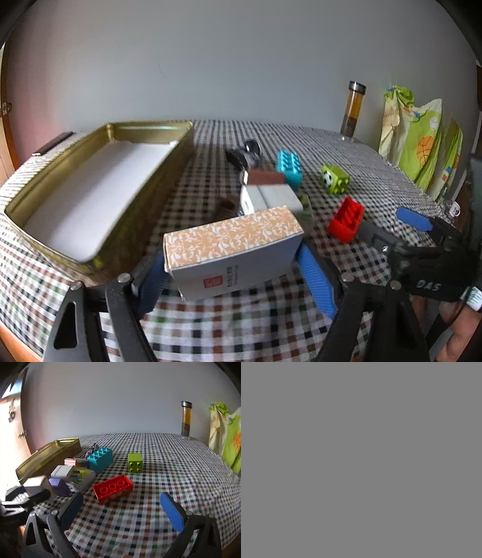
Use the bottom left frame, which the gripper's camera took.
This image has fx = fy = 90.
> distance camera the red brick at column 113, row 489
14.1cm
> which one closer to camera, the spot at column 107, row 415 or the spot at column 108, row 478?
the spot at column 108, row 478
> Depth estimate for the spot at column 198, row 482, please.
15.4cm
> Of the spot at column 176, row 405 and the spot at column 68, row 415, which one is farther from the camera?
the spot at column 68, row 415
> What's the depth of the spot at column 141, row 427 in this frame?
49.8cm
